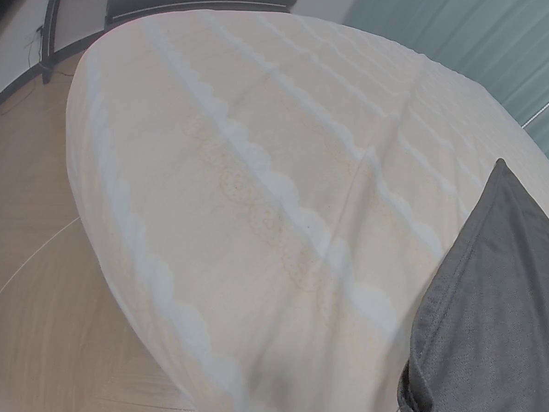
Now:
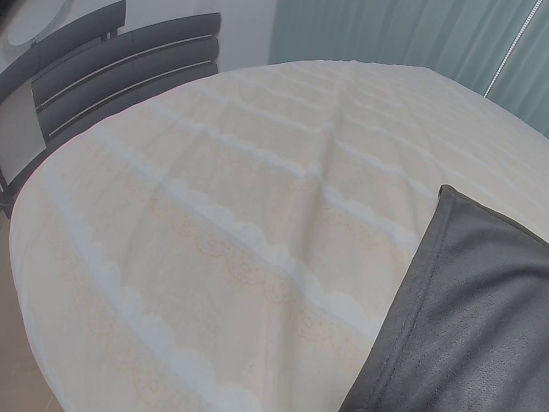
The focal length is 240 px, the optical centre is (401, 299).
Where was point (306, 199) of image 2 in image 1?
[385, 132]
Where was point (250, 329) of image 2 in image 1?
[334, 184]
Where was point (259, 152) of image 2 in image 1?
[351, 88]
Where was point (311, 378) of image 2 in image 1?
[372, 233]
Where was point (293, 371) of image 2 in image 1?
[360, 223]
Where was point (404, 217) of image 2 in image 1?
[449, 176]
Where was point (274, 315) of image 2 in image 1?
[354, 185]
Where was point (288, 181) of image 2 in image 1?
[372, 116]
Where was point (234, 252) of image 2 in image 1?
[330, 137]
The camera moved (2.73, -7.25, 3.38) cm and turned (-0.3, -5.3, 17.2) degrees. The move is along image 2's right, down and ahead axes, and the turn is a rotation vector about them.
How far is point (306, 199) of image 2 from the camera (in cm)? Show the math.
Match in image 1: (385, 132)
Lens distortion: too large to triangulate
Depth by eye ~ 15.9 cm
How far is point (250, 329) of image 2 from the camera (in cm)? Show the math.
Match in image 1: (334, 184)
Lens distortion: too large to triangulate
Depth by eye ~ 10.6 cm
